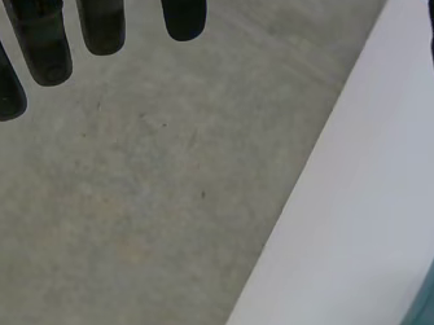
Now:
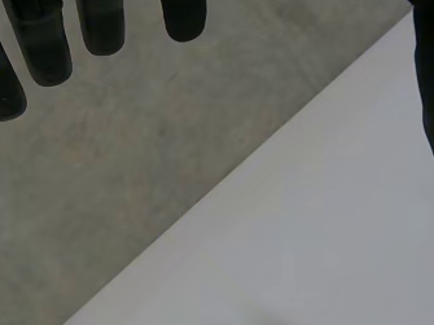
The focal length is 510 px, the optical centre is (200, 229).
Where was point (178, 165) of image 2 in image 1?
[231, 219]
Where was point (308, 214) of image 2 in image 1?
[387, 240]
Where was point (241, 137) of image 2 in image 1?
[282, 166]
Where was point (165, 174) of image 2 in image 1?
[222, 232]
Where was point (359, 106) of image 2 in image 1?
[392, 97]
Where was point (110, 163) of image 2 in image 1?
[166, 244]
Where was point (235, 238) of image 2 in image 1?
[318, 284]
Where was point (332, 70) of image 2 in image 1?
[346, 62]
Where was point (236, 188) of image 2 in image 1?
[297, 222]
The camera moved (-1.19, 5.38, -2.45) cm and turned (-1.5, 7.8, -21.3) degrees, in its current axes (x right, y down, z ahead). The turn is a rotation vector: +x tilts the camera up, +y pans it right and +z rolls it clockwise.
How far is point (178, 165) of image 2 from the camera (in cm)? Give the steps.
Match in image 1: (231, 219)
Lens distortion: small
Corrected for the turn = (231, 219) rotated by (1.5, -7.8, 21.3) degrees = (167, 205)
Parallax in y = 205 - 165 = 40 px
Pixels from centre = 205 - 229 = -24 px
Depth = (focal length × move down - pixels from centre × move ahead) / parallax = (510 × 5.38 - (-24) × (-2.45)) / 40 = (2743.8 - 58.8) / 40 = 2685 / 40 = 67.1 cm
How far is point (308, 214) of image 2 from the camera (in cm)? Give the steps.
Match in image 1: (387, 240)
Lens distortion: small
Corrected for the turn = (387, 240) rotated by (1.5, -7.8, 21.3) degrees = (299, 279)
Parallax in y = 279 - 214 = 65 px
Pixels from centre = 279 - 229 = 50 px
Depth = (focal length × move down - pixels from centre × move ahead) / parallax = (510 × 5.38 - 50 × (-2.45)) / 65 = (2743.8 - (-122.5)) / 65 = 2866.3 / 65 = 44.1 cm
